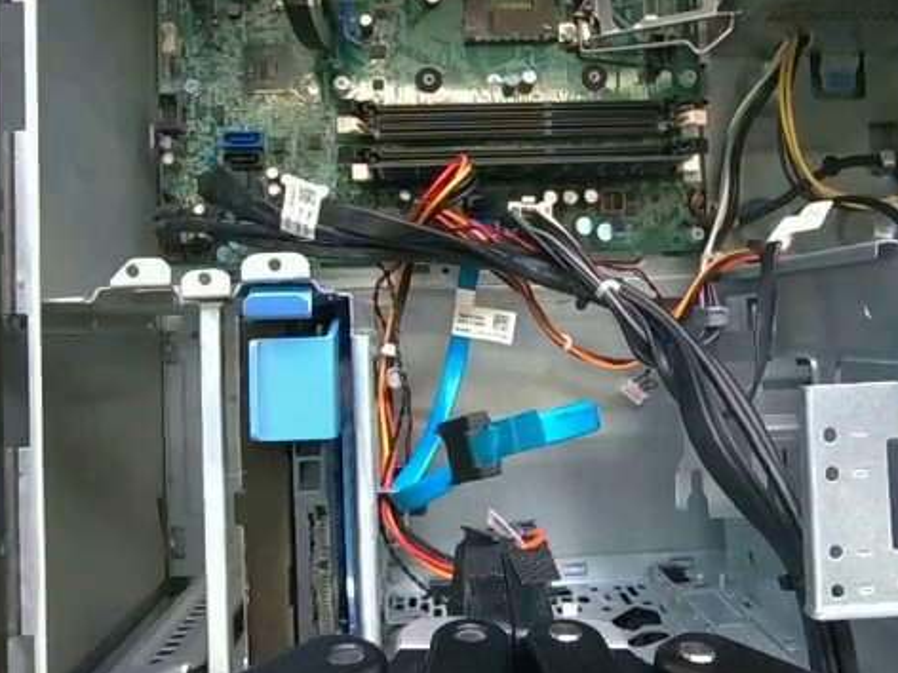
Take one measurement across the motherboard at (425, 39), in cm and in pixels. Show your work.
True size ≈ 24.0 cm
Endpoints: (161, 38), (709, 42)
Size in pixels = √((709 − 161)² + (42 − 38)²) = 548 px
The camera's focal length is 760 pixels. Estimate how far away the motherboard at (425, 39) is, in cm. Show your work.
Distance = focal length × true size ÷ size in pixels = 760 × 24.0 ÷ 548 = 33.3 cm
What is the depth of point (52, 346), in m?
0.239
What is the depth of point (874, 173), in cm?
35.5
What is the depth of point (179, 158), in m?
0.330
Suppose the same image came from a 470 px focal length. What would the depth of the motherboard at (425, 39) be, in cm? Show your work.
Distance = focal length × true size ÷ size in pixels = 470 × 24.0 ÷ 548 = 20.6 cm
